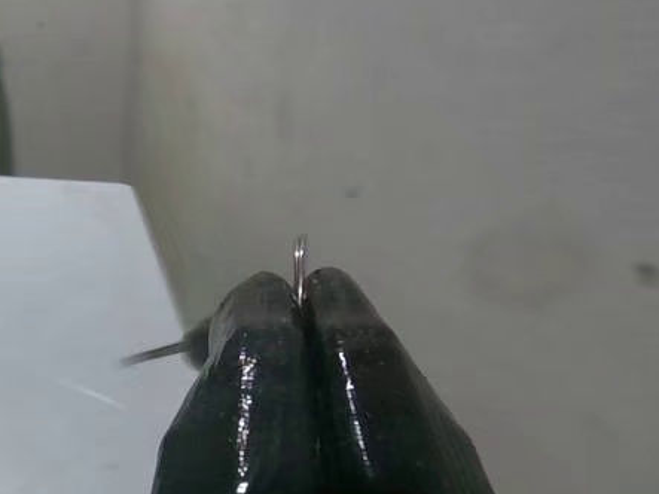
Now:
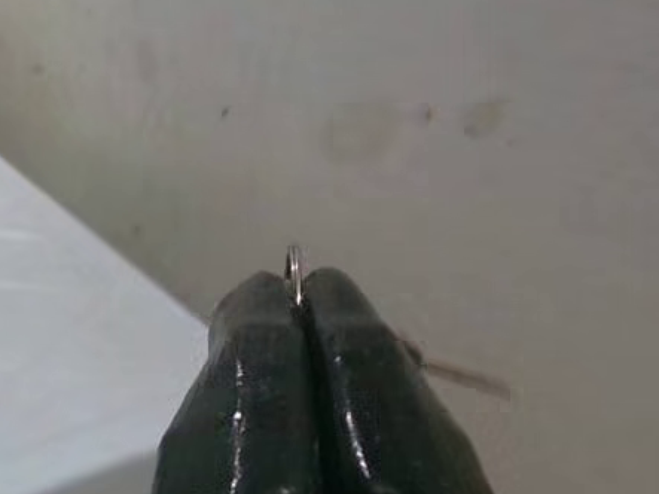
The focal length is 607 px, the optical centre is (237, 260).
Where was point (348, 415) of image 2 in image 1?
on the gripper
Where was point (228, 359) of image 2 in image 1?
on the gripper
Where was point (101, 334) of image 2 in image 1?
hidden
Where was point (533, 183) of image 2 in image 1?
out of view
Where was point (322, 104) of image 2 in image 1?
[509, 122]
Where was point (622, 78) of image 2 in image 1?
out of view
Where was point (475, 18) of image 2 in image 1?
out of view
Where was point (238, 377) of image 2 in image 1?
on the gripper
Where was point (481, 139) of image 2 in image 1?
out of view
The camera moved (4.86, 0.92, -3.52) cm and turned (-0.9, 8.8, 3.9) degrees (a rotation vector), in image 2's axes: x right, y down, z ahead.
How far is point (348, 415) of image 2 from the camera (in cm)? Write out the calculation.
Same point in image 1: it moves with the camera, so can't triangulate
Depth ≈ 6.3 cm
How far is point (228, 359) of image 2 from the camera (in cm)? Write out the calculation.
Same point in image 1: it moves with the camera, so can't triangulate
Depth ≈ 6.9 cm
